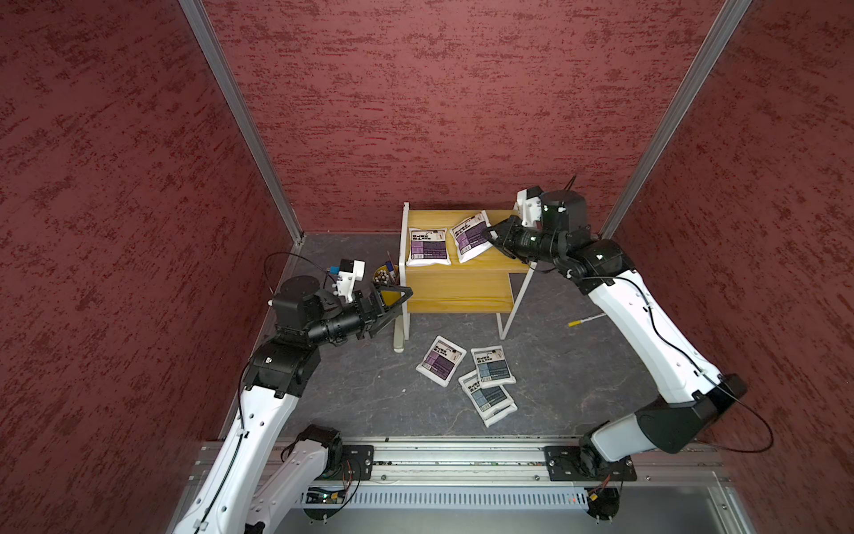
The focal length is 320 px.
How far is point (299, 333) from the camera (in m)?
0.49
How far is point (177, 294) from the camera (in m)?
0.69
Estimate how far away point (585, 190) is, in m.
1.12
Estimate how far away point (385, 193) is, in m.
1.12
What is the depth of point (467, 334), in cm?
97.8
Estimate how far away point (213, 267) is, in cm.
80.2
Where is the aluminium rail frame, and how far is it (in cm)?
(555, 483), 73.2 cm
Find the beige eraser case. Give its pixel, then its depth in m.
(399, 329), 0.932 m
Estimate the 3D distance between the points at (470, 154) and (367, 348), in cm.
66.8
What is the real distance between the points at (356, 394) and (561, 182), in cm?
91.8
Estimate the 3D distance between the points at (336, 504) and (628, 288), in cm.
75.1
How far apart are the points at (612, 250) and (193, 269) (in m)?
0.86
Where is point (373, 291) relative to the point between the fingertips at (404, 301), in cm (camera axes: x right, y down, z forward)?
-4.4, -2.6, -8.7
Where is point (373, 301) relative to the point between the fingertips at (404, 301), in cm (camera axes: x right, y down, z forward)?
-4.2, -1.0, -9.4
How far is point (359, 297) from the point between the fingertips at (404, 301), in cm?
10.4
